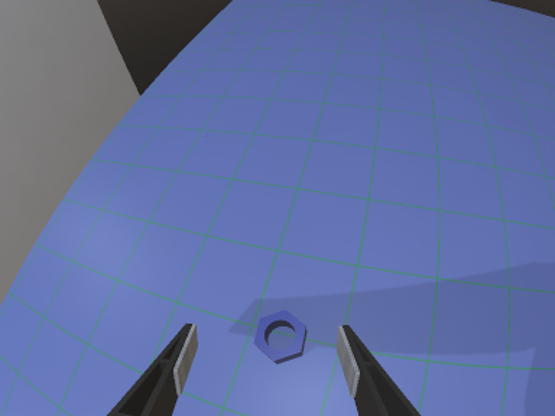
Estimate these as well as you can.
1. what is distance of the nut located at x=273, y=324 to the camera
Maybe 13.2 centimetres.
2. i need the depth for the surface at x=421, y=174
17.5 centimetres.
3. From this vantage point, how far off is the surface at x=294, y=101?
Maybe 22.7 centimetres.
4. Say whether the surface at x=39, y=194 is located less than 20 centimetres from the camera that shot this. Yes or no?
no
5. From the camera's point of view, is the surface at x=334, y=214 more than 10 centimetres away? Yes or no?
yes
